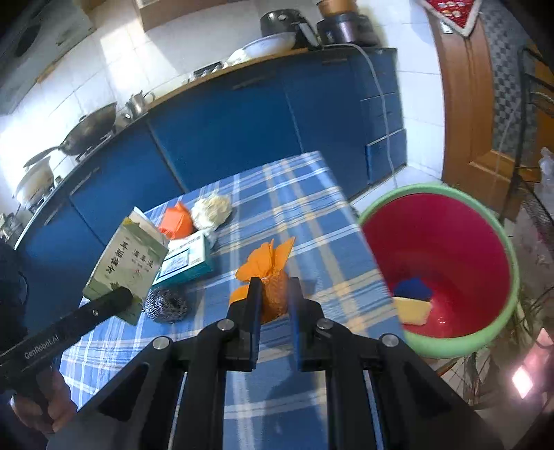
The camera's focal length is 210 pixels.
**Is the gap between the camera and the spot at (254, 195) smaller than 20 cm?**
no

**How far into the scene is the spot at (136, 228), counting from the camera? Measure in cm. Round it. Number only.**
17

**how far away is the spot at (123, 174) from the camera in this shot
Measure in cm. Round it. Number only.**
54

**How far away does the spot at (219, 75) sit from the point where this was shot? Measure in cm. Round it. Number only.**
51

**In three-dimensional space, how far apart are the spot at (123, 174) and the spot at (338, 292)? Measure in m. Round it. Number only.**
0.69

